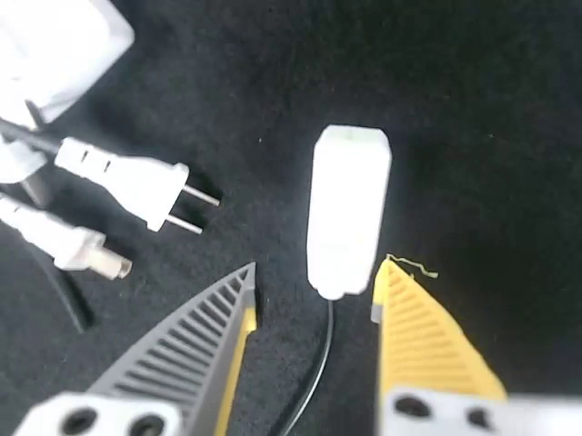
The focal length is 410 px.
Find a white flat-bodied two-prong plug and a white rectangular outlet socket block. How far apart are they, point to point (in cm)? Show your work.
White flat-bodied two-prong plug: pixel (128, 182), depth ≈ 13.4 cm
White rectangular outlet socket block: pixel (347, 201), depth ≈ 12.4 cm
Offset across the image ≈ 7.0 cm
Depth offset = 13.4 - 12.4 = 1.0 cm
Straight-line distance = sqrt(offset across the image^2 + depth offset^2) = sqrt(7.0^2 + 1.0^2) = 7.1 cm
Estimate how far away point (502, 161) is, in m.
0.145
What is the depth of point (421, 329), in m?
0.099
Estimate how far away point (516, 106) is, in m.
0.140
